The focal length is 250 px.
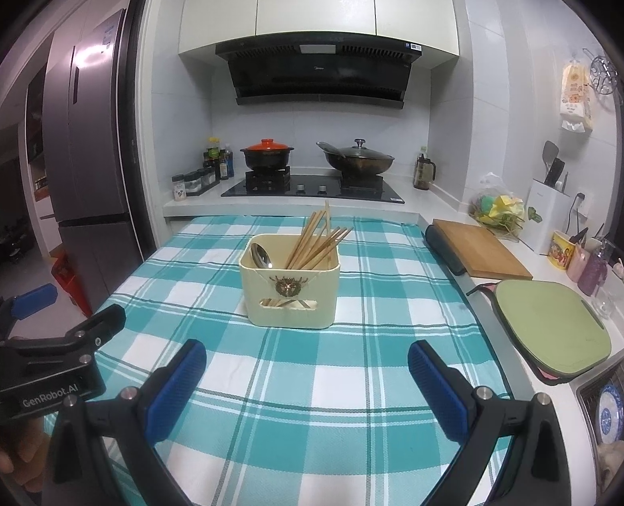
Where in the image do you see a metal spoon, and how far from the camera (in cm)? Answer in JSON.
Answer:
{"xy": [261, 255], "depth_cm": 45.1}

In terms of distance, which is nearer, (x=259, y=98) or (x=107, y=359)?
(x=107, y=359)

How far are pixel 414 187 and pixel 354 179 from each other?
413mm

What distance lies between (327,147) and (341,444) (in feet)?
2.712

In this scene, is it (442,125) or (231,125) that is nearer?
(442,125)

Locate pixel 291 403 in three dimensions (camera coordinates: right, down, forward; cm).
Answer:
(-2.8, 20.5, 28.9)

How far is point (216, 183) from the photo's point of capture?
3.827ft

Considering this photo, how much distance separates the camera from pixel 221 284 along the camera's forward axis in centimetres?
52.3

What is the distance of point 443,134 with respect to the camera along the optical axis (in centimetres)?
98.8

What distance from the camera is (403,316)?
0.443 m

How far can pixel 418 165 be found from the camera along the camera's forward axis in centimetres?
117.7

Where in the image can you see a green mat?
[549,323]

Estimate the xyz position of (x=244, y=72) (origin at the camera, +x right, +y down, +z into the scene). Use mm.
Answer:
(-320, -898, 935)

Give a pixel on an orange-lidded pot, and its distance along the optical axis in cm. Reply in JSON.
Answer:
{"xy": [266, 151], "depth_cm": 99.0}

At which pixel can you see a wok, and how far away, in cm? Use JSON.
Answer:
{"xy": [356, 157], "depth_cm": 92.7}

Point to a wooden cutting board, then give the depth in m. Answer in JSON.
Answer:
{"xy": [475, 247], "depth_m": 0.552}

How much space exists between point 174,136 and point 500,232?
1.406 m

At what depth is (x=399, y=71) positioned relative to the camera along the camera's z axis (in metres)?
0.879

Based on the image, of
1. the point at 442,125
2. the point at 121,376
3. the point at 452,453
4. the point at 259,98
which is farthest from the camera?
the point at 259,98

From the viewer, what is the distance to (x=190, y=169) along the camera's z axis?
1.074 metres

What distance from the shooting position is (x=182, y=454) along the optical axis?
0.641 ft

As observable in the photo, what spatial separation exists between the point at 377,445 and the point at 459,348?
0.237 m
